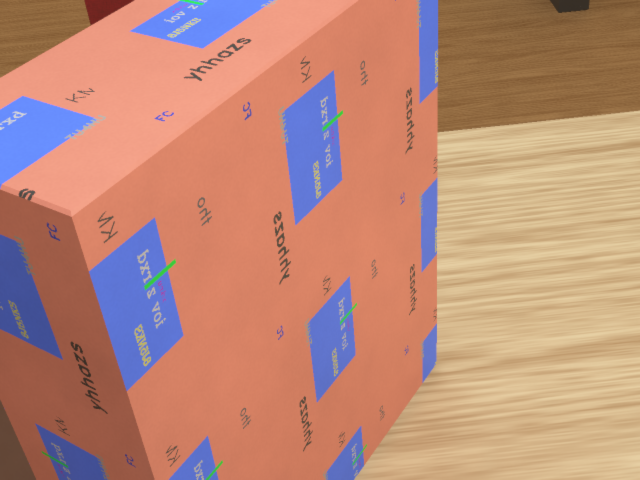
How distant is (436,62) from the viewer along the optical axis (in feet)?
0.999

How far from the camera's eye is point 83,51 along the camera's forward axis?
23.5cm

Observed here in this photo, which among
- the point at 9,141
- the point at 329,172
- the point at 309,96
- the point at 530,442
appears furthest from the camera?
the point at 530,442

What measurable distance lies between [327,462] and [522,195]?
0.228m

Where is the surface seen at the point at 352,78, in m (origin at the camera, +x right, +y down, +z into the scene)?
(0.009, -0.047, 0.258)

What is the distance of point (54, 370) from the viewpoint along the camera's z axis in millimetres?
226

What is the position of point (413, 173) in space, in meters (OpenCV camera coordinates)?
(0.033, -0.024, 0.315)

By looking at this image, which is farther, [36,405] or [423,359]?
[423,359]

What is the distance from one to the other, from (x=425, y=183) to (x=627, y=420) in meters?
0.136

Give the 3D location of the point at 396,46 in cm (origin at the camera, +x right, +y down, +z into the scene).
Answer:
(2.4, -6.0, 27.6)

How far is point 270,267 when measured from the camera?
0.819ft

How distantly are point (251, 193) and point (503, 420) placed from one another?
191 millimetres

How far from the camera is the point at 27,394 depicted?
0.807 feet

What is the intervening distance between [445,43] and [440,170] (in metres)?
1.826

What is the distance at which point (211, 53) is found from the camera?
22.8 centimetres

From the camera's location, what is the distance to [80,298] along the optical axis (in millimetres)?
196

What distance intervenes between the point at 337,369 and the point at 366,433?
0.174 feet

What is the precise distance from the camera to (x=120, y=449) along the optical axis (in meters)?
0.232

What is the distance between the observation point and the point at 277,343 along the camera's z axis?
266 millimetres

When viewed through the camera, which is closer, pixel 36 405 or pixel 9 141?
pixel 9 141

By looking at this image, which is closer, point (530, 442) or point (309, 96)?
point (309, 96)

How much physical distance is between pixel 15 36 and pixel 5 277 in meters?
2.498

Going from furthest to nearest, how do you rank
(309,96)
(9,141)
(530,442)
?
(530,442) → (309,96) → (9,141)
